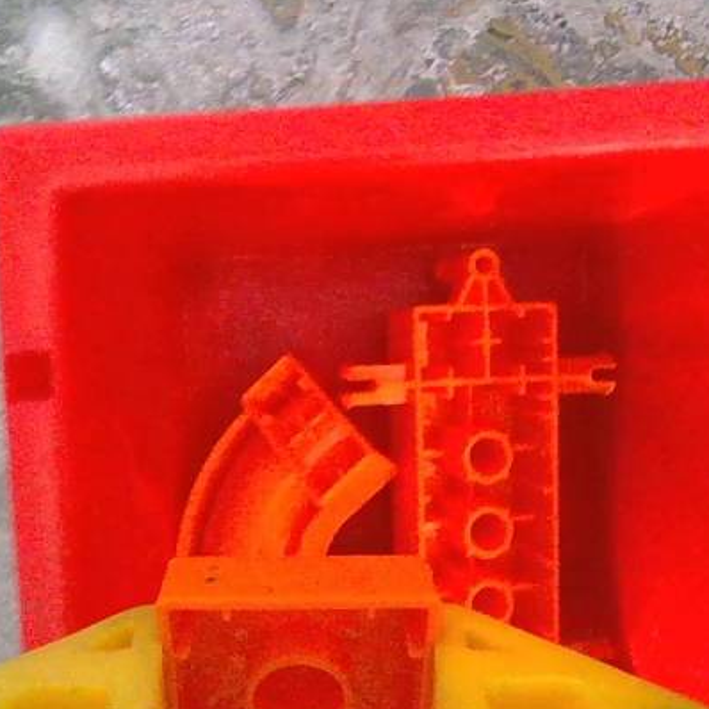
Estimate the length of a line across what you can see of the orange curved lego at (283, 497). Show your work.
True span: about 3.3 cm
Edges: (220, 442), (331, 539)
Span in the image = sqrt((331 - 220)^2 + (539 - 442)^2) = 147 px
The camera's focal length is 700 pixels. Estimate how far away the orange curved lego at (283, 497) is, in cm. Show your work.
Depth = focal length * true span / span in the image = 700 * 3.3 / 147 = 15.7 cm
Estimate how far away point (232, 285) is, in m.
0.170
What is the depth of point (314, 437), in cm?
14.8
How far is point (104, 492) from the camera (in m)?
0.114
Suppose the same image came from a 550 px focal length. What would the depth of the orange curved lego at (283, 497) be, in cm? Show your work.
Depth = focal length * true span / span in the image = 550 * 3.3 / 147 = 12.3 cm
